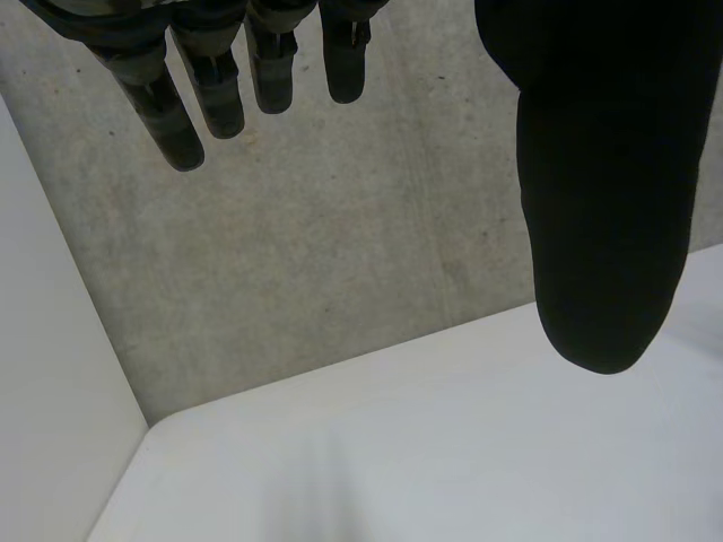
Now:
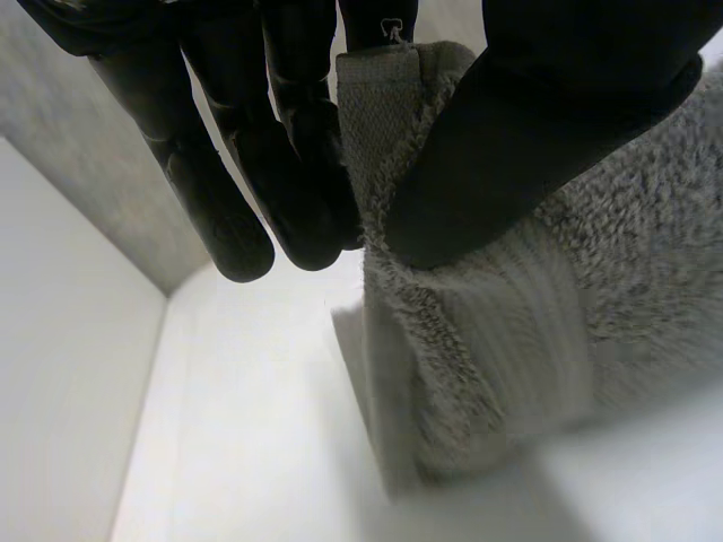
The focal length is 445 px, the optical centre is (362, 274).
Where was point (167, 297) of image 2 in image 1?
[149, 426]
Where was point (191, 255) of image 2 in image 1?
[185, 394]
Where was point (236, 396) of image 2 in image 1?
out of view
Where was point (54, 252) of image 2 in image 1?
[65, 373]
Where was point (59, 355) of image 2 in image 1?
[18, 495]
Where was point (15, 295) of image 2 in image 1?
[9, 423]
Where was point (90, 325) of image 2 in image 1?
[63, 458]
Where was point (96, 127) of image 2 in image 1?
[150, 265]
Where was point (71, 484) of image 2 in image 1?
out of view
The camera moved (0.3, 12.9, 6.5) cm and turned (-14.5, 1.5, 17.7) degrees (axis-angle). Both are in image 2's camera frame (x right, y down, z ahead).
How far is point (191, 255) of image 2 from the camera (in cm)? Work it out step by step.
Match in image 1: (185, 394)
Lens distortion: small
Without the rotation = (185, 394) rotated by (14.5, -1.5, -17.7) degrees = (207, 328)
Shift in y = 328 - 255 = 73 px
Pixels from centre = 328 - 274 = 54 px
Depth = (focal length · move down - pixels from centre · move ahead) / shift = (445 · 12.9 - 54 · 6.5) / 73 = (5740.5 - 351) / 73 = 5389.5 / 73 = 73.8 cm
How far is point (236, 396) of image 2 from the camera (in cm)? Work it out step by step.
Match in image 1: out of view, so can't triangulate
Depth ≈ 41.1 cm
